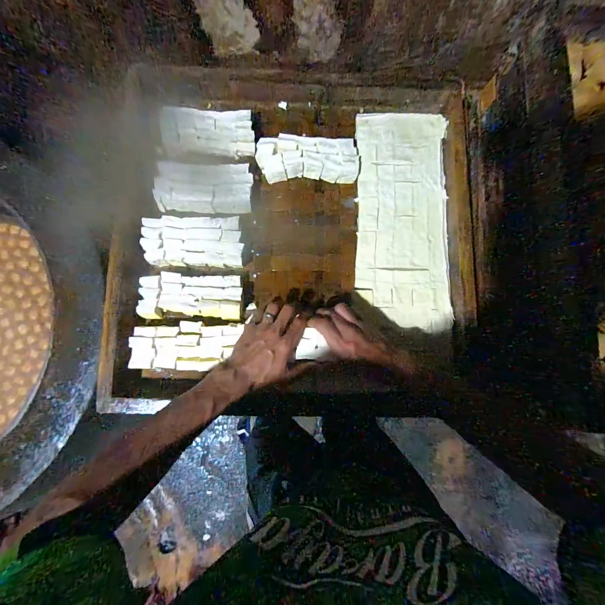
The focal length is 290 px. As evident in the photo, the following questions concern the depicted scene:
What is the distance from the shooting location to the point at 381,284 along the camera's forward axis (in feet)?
1.715

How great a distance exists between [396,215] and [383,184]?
6.5 centimetres

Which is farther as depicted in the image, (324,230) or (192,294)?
(324,230)

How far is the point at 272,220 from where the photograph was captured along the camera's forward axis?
1.839 ft

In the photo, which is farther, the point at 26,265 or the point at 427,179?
the point at 26,265

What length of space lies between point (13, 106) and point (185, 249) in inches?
22.66

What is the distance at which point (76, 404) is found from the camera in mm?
716

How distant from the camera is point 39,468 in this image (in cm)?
69.0

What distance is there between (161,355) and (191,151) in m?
0.371

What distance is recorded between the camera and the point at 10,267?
1014 mm

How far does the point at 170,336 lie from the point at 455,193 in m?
0.555

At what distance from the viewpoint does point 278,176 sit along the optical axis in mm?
543

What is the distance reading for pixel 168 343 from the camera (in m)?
0.484

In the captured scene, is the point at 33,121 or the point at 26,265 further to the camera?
the point at 26,265

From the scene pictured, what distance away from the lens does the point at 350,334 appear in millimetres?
438

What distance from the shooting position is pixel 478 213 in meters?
0.588

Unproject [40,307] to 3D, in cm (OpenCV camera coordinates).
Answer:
(-88.3, 1.7, 98.7)

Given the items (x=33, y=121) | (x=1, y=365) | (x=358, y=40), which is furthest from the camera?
(x=1, y=365)

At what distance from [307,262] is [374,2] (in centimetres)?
69.7

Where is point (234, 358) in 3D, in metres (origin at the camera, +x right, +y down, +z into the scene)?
(-0.099, 0.081, 0.425)

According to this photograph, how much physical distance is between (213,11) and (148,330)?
82.7cm

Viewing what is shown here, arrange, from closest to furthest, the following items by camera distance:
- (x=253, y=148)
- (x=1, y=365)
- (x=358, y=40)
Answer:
1. (x=253, y=148)
2. (x=358, y=40)
3. (x=1, y=365)

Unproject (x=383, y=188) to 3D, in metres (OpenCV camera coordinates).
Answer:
(0.153, -0.214, 0.552)
